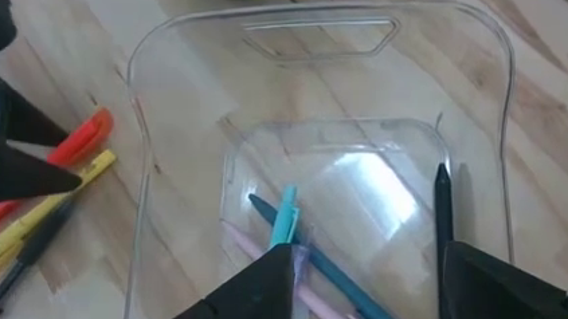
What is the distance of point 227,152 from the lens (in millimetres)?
304

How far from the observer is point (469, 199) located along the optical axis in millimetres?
260

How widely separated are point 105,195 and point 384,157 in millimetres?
193

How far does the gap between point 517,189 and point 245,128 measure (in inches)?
7.18

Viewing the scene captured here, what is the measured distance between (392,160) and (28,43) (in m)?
0.30

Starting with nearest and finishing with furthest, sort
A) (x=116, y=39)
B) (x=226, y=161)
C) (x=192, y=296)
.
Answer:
(x=192, y=296)
(x=226, y=161)
(x=116, y=39)

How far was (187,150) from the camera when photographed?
0.31 metres

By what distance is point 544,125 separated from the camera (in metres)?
0.26

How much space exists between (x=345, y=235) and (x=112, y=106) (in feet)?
0.64

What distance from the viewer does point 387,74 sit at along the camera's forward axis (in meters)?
0.30

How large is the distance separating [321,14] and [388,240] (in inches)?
6.71

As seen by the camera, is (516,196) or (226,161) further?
(226,161)

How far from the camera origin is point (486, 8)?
0.30m

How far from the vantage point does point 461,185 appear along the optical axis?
0.865 ft

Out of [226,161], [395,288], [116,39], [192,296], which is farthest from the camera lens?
[116,39]

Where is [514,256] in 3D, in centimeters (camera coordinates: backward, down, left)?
(-24.4, 5.8, -13.8)

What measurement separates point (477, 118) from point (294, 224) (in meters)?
0.14

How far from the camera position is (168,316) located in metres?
0.28

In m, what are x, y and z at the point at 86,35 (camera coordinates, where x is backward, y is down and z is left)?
(-0.358, -0.095, 0.151)

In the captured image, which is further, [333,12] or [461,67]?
[333,12]

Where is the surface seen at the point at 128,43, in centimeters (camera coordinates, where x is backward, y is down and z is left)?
(-34.8, -8.7, 11.7)

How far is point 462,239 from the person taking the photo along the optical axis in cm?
25.4

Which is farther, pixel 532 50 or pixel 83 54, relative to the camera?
pixel 83 54
